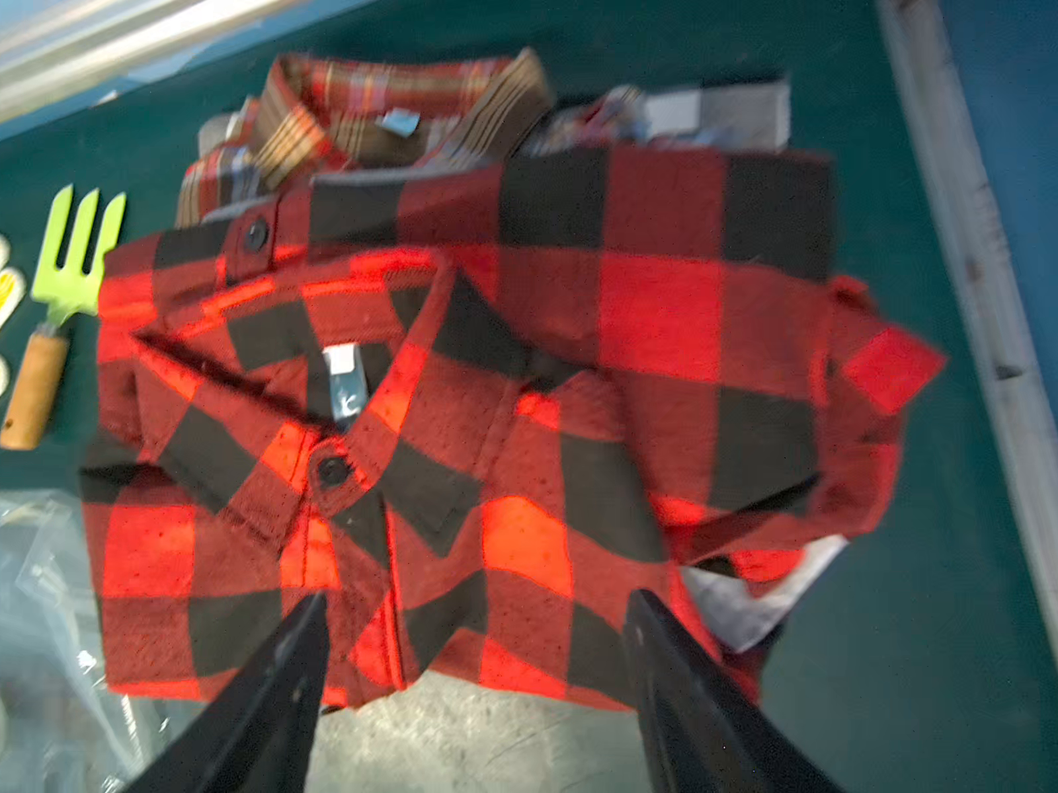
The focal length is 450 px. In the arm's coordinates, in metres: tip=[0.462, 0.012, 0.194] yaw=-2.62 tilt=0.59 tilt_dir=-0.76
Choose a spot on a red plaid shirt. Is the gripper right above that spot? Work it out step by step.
Red plaid shirt: pixel (641, 398)
Spot straight below the gripper: (506, 540)
Gap right in the image ≈ 0.050 m
Gap up in the image ≈ 0.052 m
Image right, in the arm's axes = (cos(yaw), sin(yaw)) = (cos(-2.62), sin(-2.62)) = (-0.867, -0.498)
Image up, in the arm's axes = (-sin(yaw), cos(yaw)) = (0.498, -0.867)
Move = gap right × image right + gap up × image up = 0.050 × (-0.867, -0.498) + 0.052 × (0.498, -0.867) = (-0.017, -0.070) m
New position = tip + move = (0.462, 0.012) + (-0.017, -0.070) = (0.445, -0.058) m
Length of the move = √((-0.017)² + (-0.070)²) = 0.072 m
Lined up (within 0.02 m)? 0.072 ≥ 0.02, so no
